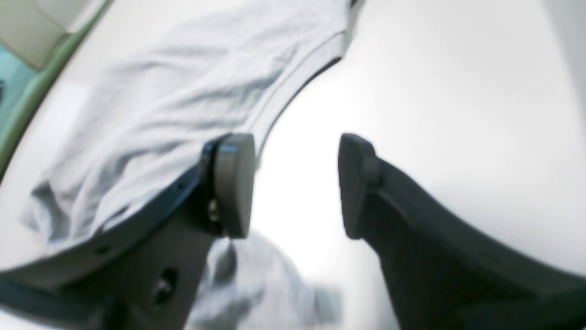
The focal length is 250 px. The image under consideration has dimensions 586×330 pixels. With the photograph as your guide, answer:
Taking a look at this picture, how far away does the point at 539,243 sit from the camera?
0.495 ft

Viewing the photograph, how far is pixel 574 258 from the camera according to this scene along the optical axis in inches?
5.68

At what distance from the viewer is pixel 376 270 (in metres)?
0.172

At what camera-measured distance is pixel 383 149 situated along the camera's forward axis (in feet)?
0.637

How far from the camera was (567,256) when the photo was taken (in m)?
0.145

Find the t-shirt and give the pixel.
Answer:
[183, 91]
